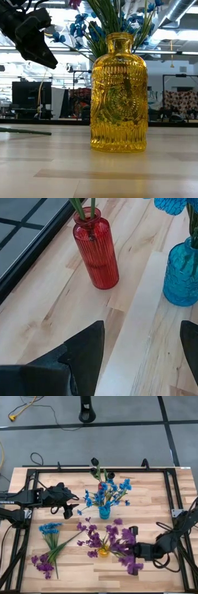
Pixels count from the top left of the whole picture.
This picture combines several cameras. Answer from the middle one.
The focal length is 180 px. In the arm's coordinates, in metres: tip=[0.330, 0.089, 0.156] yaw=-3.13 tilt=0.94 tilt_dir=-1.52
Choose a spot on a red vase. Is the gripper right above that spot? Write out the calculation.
Red vase: at (97, 250)
Spot straight below the gripper: (141, 378)
Error right in the image ≈ -0.055 m
Error up in the image ≈ 0.153 m
Image right, in the arm's axes = (cos(yaw), sin(yaw)) = (cos(-3.13), sin(-3.13)) = (-1.000, -0.012)
Image up, in the arm's axes = (-sin(yaw), cos(yaw)) = (0.012, -1.000)
Move = error right × image right + error up × image up = -0.055 × (-1.000, -0.012) + 0.153 × (0.012, -1.000) = (0.057, -0.152) m
Target = tip + move = (0.330, 0.089) + (0.057, -0.152) = (0.387, -0.063) m
Distance to move = √(0.057² + (-0.152)²) = 0.162 m
Lined up (within 0.02 m)? 0.162 ≥ 0.02, so no
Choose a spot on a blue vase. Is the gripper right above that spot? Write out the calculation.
Blue vase: at (188, 272)
Spot straight below the gripper: (141, 378)
Error right in the image ≈ 0.066 m
Error up in the image ≈ 0.112 m
Image right, in the arm's axes = (cos(yaw), sin(yaw)) = (cos(-3.13), sin(-3.13)) = (-1.000, -0.012)
Image up, in the arm's axes = (-sin(yaw), cos(yaw)) = (0.012, -1.000)
Move = error right × image right + error up × image up = 0.066 × (-1.000, -0.012) + 0.112 × (0.012, -1.000) = (-0.065, -0.113) m
Target = tip + move = (0.330, 0.089) + (-0.065, -0.113) = (0.265, -0.024) m
Distance to move = √((-0.065)² + (-0.113)²) = 0.130 m
Lined up (within 0.02 m)? 0.130 ≥ 0.02, so no
